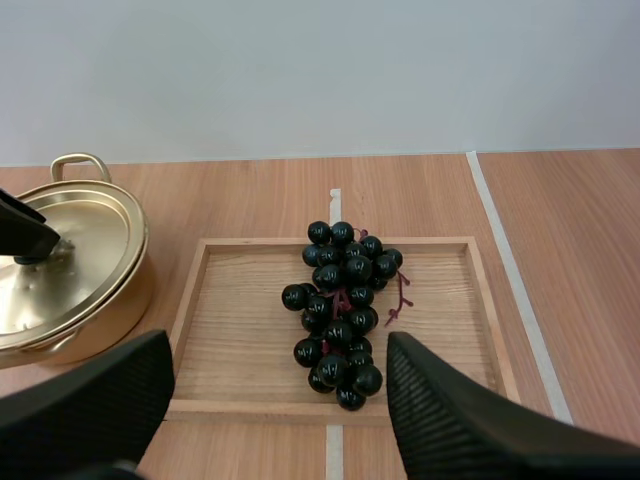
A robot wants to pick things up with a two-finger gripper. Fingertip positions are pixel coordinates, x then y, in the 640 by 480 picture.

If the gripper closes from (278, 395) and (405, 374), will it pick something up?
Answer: No

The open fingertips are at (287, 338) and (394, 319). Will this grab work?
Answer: Yes

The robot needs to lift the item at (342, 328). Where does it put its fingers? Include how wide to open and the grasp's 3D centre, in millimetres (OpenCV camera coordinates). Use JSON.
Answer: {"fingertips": [[274, 324], [384, 306]], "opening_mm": 90, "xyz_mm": [6, 58, 311]}

